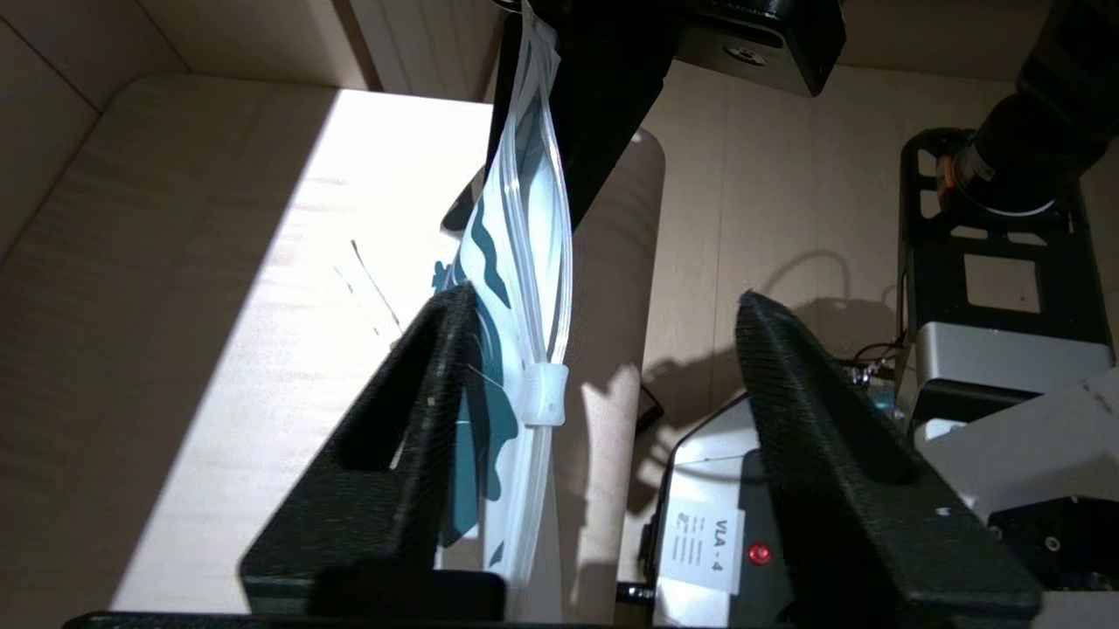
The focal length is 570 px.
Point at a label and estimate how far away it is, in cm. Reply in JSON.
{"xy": [701, 547], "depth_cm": 72.6}
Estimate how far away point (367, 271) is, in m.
0.32
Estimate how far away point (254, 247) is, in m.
0.32
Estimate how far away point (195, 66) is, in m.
0.38
